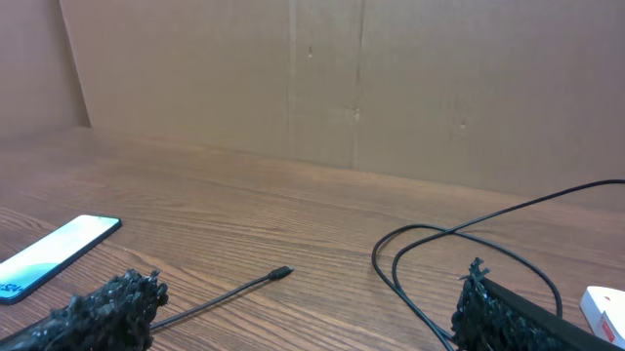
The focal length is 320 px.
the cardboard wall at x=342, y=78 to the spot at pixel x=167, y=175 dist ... 0.395 meters
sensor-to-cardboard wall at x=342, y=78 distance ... 0.607 meters
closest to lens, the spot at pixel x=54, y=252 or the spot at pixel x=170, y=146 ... the spot at pixel x=54, y=252
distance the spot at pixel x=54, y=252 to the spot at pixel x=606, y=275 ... 0.675 meters
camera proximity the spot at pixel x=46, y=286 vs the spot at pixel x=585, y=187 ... the spot at pixel x=46, y=286
